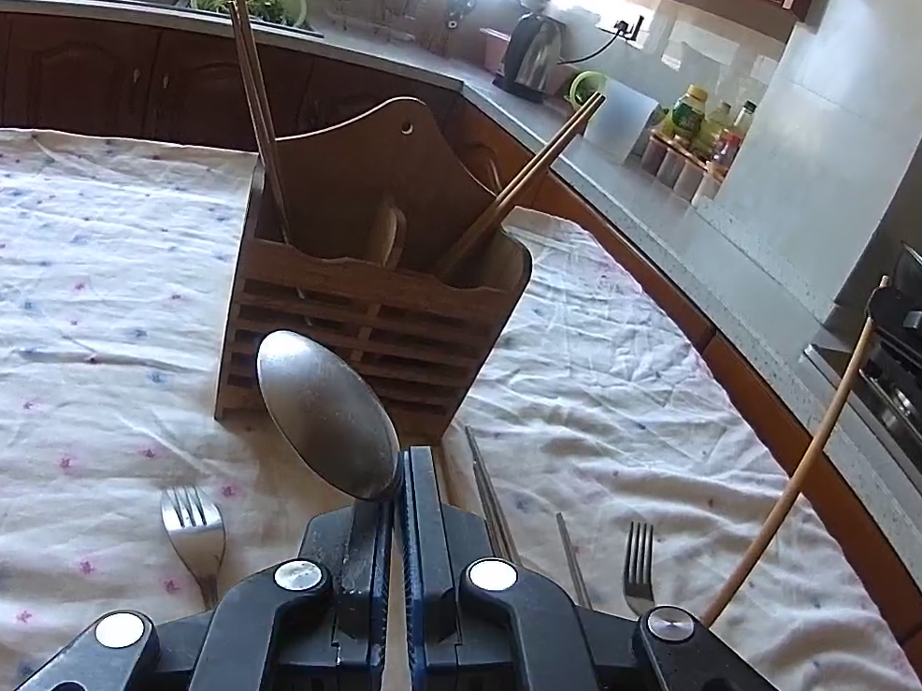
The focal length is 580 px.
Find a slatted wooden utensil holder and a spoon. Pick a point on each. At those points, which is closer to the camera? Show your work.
Slatted wooden utensil holder: pixel (419, 338), depth ≈ 30.6 cm
Spoon: pixel (325, 410), depth ≈ 10.1 cm
Depths: 10.1 < 30.6
Closer to the camera: spoon
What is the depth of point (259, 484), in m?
0.288
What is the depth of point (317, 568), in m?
0.080
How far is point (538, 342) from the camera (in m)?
0.500
